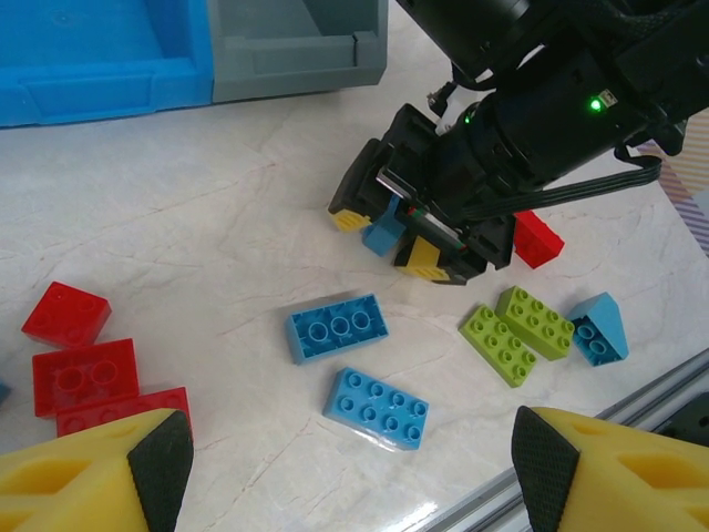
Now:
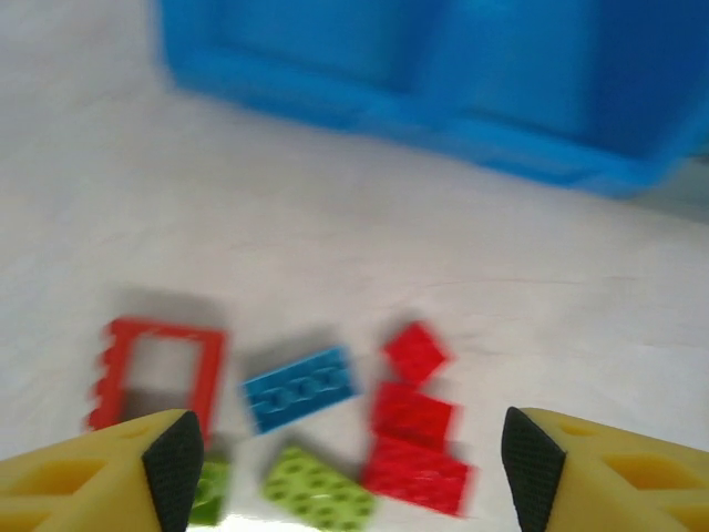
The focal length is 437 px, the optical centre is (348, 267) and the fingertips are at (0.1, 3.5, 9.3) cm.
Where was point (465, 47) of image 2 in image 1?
out of view
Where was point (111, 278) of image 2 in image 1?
out of view
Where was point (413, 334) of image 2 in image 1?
[53, 296]
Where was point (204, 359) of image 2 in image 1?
out of view
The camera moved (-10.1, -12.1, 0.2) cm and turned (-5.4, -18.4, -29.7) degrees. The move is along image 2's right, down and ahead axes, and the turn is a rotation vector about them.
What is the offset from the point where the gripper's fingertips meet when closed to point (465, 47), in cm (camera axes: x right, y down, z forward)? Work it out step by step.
Same point in image 1: out of view, so can't triangulate
Estimated depth ≈ 21.4 cm
Right of the camera = (x − centre x) × depth ÷ focal length = (465 − 348) × 21.4 ÷ 437 = 5.7 cm
Down from the camera = (y − centre y) × depth ÷ focal length = (47 − 267) × 21.4 ÷ 437 = -10.8 cm
From the fingertips = (right, down, depth) − fingertips = (5.7, -10.8, 21.4) − (0.1, 3.5, 9.3) = (5.6, -14.3, 12.1) cm
Would closing now pinch that exact spot? no
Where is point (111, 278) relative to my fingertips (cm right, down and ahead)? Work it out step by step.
Same point in image 1: out of view, so can't triangulate
Estimated depth ≈ 25.7 cm
Right of the camera ≈ -14.1 cm
Down from the camera ≈ 0.7 cm
From the fingertips = (right, down, depth) − fingertips = (-14.1, 0.7, 25.7) − (0.1, 3.5, 9.3) = (-14.2, -2.8, 16.4) cm
Would closing now pinch that exact spot? no
